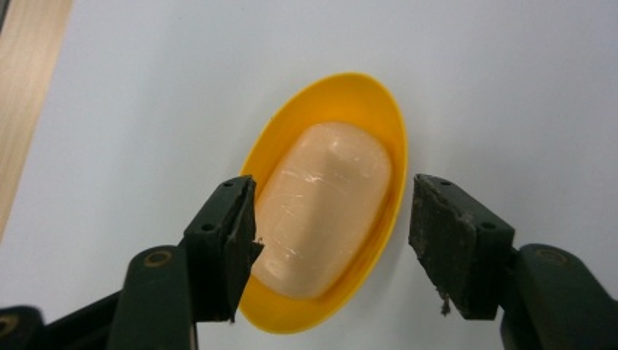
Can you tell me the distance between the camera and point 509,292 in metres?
0.070

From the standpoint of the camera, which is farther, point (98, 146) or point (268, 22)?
point (98, 146)

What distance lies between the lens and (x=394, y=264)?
19.4 cm

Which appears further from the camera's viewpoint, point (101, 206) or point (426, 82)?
point (101, 206)

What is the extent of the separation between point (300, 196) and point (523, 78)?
14.6cm

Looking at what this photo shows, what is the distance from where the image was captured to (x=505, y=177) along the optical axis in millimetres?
182

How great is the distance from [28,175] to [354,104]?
26.5 centimetres

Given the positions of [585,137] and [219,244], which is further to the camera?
[585,137]

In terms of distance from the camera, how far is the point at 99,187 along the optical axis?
0.236 meters

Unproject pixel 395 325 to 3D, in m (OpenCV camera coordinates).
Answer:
(0.053, 0.092, 0.193)

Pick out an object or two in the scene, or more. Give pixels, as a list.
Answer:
- yellow oval dish [350,88]

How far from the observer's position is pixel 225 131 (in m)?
0.217

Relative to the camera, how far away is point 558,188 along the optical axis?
176 millimetres

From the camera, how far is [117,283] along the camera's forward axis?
230 millimetres

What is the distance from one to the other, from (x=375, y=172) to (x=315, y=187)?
3.1cm

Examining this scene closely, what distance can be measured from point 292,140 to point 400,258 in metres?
0.098

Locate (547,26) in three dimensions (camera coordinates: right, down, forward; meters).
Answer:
(0.136, -0.085, 0.179)

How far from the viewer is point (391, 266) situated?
194 mm
